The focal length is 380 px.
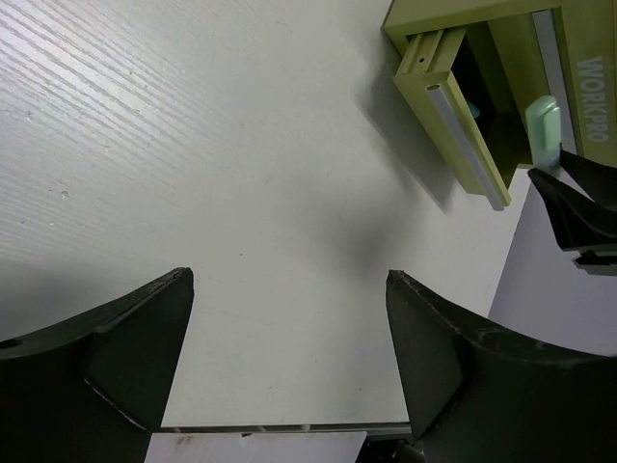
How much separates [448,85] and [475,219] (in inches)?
14.08

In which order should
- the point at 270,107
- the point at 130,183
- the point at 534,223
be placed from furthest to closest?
the point at 534,223 → the point at 270,107 → the point at 130,183

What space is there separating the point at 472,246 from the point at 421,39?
38.9 cm

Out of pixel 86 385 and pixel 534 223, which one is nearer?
pixel 86 385

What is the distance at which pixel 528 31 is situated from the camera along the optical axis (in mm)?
310

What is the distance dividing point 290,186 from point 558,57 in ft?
0.81

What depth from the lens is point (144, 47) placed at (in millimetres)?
217

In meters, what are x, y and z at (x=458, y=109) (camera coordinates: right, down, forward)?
(0.140, -0.112, 0.334)

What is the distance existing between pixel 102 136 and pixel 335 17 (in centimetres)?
21.5

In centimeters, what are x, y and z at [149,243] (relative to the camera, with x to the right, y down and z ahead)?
(-9.7, 0.5, 24.2)

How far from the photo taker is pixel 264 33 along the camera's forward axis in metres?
0.27

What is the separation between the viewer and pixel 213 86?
251 millimetres

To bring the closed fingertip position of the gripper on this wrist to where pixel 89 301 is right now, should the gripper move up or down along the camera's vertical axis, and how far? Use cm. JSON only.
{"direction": "down", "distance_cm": 2.3}

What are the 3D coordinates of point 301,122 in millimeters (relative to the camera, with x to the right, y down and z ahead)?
(0, -92, 312)

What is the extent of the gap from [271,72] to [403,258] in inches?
11.26

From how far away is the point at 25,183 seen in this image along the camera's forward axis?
0.625 ft

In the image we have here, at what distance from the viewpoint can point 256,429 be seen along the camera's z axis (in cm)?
34.8

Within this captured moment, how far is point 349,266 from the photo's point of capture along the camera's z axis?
398mm

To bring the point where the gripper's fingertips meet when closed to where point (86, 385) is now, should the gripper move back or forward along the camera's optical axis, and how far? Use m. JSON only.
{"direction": "back", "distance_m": 0.072}

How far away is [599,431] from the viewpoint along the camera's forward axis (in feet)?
0.15

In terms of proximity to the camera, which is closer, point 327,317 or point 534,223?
point 327,317

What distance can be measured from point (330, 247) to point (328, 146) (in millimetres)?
97

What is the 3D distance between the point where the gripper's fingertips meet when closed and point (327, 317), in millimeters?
250

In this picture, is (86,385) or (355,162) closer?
(86,385)

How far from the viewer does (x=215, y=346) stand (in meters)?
0.29

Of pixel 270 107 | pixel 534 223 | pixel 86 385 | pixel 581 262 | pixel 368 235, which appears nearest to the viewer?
pixel 86 385

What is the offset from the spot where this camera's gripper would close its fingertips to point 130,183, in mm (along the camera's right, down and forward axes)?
(-97, -48, 77)
